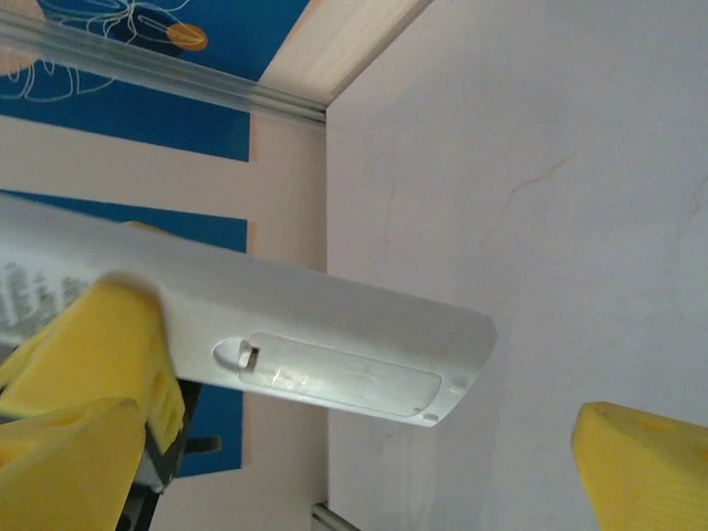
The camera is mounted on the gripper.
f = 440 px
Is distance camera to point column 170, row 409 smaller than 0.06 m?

Nope.

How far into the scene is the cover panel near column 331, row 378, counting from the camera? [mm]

133 mm.

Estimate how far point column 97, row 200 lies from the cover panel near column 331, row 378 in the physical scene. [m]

Close to 0.662 m.

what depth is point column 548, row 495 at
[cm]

The depth is 37.2 cm.

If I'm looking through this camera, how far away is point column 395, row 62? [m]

I'd say 0.630 m.

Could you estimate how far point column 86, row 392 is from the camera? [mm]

It's roughly 105 mm from the lens.

